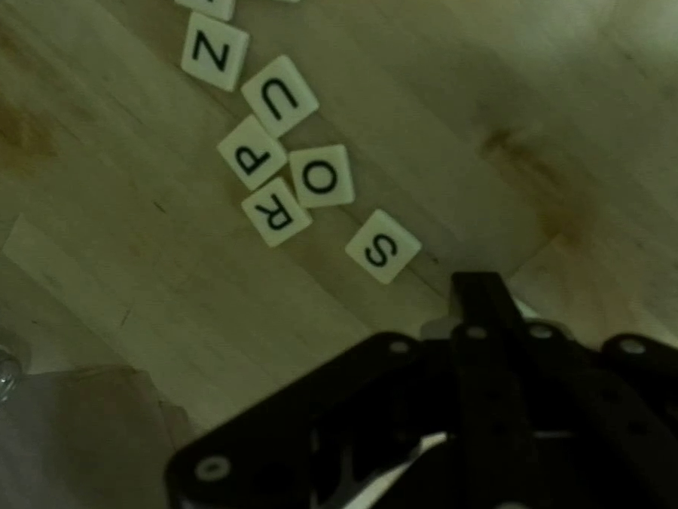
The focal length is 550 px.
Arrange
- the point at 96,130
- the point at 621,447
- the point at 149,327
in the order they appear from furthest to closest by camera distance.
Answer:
the point at 149,327 > the point at 96,130 > the point at 621,447

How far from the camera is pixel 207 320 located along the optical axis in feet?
0.713

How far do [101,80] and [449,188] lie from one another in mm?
124

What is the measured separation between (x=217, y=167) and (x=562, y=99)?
11.2cm

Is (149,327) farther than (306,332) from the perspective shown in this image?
Yes

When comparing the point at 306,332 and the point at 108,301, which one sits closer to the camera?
the point at 306,332

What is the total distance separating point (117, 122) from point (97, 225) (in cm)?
4.3

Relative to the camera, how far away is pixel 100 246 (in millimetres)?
222

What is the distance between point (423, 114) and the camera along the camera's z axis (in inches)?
6.32

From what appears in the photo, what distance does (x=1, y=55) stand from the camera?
0.205m

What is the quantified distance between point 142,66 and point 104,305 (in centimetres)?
10.0

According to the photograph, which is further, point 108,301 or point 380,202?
point 108,301

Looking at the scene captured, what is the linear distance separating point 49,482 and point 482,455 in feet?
0.910

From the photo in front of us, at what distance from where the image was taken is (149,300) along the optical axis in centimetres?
22.4

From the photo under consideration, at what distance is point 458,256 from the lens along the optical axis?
0.566ft

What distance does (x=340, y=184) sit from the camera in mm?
174

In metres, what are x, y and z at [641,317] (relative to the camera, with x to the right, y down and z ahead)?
(0.090, 0.019, 0.159)

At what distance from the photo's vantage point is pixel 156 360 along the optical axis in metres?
0.235

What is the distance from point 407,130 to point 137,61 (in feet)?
0.307

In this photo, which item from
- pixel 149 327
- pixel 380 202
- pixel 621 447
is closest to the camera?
pixel 621 447

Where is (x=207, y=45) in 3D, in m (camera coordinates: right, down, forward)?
(-0.040, -0.064, 0.171)

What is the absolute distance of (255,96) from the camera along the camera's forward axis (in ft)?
0.565

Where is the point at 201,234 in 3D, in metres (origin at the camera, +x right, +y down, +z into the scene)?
(-0.049, -0.007, 0.204)
